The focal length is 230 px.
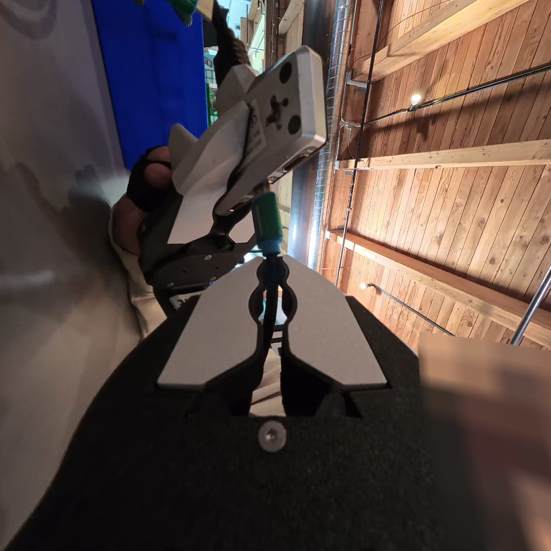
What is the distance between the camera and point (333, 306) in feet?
0.293

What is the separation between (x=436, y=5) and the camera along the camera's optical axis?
2632 millimetres

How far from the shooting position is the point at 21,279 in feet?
0.381

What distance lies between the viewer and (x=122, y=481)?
4.3 centimetres

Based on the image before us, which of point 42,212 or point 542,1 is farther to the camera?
point 542,1

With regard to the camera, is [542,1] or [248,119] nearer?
[248,119]

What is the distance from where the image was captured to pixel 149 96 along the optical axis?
263mm

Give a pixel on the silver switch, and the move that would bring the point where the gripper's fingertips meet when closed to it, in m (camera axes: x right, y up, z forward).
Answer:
[289, 98], offset (0.007, 0.067, -0.043)

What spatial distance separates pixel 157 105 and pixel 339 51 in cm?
426.9

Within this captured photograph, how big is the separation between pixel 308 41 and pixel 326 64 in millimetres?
401

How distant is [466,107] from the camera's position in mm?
2410

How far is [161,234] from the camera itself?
5.68 inches

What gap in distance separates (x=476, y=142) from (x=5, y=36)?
335.6cm

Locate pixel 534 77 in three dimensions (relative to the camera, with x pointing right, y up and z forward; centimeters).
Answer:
(215.1, 164.6, 191.8)

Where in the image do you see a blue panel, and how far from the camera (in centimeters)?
(155, 74), 25.5 centimeters

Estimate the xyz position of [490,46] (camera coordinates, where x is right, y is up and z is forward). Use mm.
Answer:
(2027, 2162, 2181)

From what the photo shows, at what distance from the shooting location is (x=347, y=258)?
4.650m

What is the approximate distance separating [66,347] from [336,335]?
170 mm

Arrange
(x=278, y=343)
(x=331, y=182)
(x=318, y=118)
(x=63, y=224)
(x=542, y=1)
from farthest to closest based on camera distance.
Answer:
(x=331, y=182)
(x=542, y=1)
(x=278, y=343)
(x=63, y=224)
(x=318, y=118)
